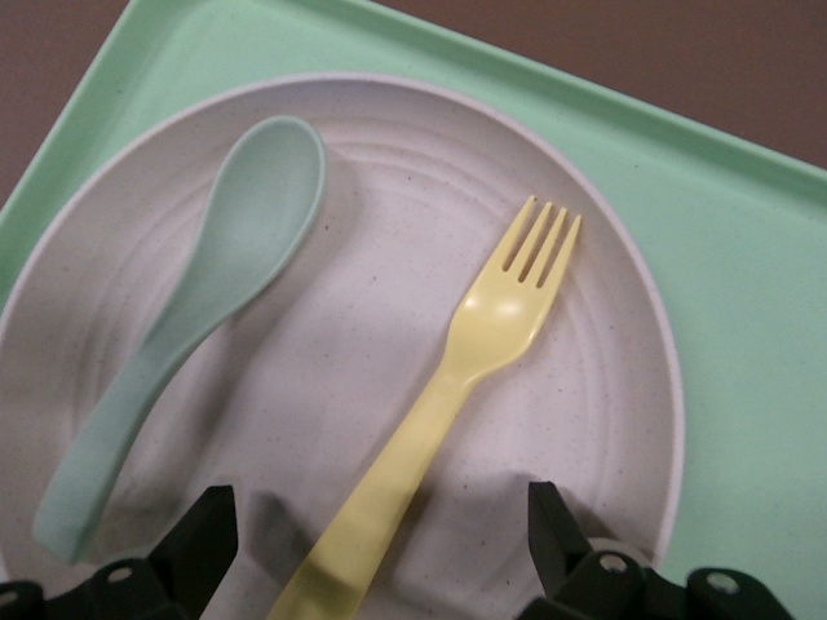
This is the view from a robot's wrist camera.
What about the tray at (725, 216), within 8 cm of the jaw tips? (Y/N) N
What's the depth of the fork at (504, 309) in this frame? About 15.2 cm
Which is nearer to the fingers' tips: the spoon at (268, 187) or the plate at (291, 397)? The plate
how far is the fork at (504, 309) off the gripper centerline, left or right? Right by 3.7 cm
